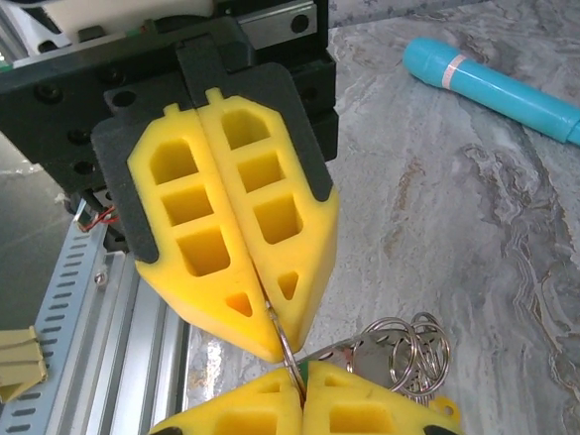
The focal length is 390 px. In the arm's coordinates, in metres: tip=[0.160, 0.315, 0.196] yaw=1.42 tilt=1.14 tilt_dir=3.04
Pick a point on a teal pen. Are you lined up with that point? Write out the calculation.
Teal pen: pixel (437, 63)
Going straight down, the gripper lands at: (303, 384)
Offset right in the image ≈ 0.143 m
Offset up in the image ≈ 0.383 m
Image right, in the arm's axes = (cos(yaw), sin(yaw)) = (cos(1.42), sin(1.42)) = (0.150, 0.989)
Image up, in the arm's axes = (-sin(yaw), cos(yaw)) = (-0.989, 0.150)
Move = offset right * image right + offset up * image up = 0.143 * (0.150, 0.989) + 0.383 * (-0.989, 0.150) = (-0.357, 0.199) m
New position = tip + move = (0.160, 0.315) + (-0.357, 0.199) = (-0.197, 0.514) m
Distance to move = sqrt((-0.357)^2 + 0.199^2) = 0.409 m
Lined up (within 0.02 m)? 0.409 >= 0.02, so no
